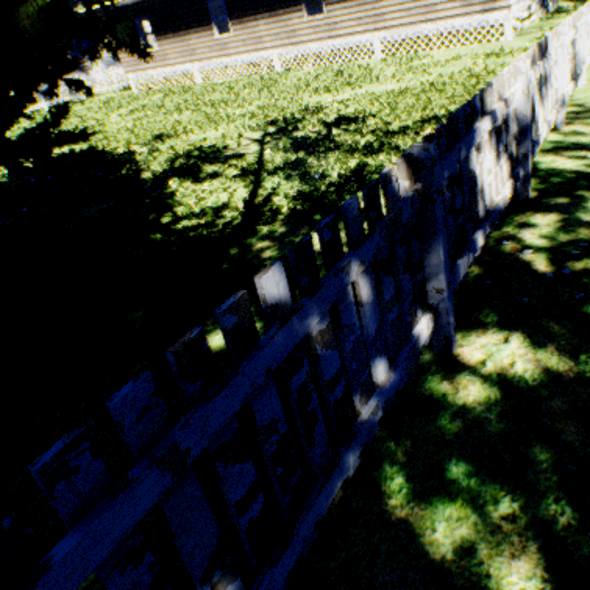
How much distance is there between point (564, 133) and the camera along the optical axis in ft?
21.7

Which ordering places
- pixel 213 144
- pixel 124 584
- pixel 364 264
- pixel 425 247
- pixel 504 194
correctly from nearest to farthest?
pixel 124 584 → pixel 364 264 → pixel 425 247 → pixel 504 194 → pixel 213 144

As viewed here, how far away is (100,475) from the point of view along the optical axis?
1327 millimetres

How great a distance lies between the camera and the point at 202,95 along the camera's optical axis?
63.6 feet

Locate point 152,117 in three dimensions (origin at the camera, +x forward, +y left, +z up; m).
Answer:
(16.48, 4.73, 5.94)

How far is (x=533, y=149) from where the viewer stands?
524 centimetres

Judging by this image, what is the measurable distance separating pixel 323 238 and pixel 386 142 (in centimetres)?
669

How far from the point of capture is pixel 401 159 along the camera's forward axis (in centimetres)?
255

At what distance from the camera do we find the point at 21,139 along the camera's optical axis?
8.78ft

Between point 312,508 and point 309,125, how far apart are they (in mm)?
9720

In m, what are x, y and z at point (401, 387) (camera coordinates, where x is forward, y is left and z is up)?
(2.90, -0.62, -0.52)

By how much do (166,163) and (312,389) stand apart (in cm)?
924

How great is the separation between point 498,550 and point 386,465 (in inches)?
26.5

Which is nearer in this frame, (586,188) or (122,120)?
(586,188)

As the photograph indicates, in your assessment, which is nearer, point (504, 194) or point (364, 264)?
point (364, 264)

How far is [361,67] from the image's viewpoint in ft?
56.6

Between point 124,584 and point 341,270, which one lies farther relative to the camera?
point 341,270

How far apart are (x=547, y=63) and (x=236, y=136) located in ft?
24.2

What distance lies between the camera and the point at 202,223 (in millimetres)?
6469

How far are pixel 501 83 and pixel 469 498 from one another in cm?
337

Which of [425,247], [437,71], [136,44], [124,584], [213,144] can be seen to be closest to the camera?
[124,584]

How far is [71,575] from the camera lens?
125cm

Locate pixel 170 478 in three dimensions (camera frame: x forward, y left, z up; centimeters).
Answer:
(146, 33, -49)
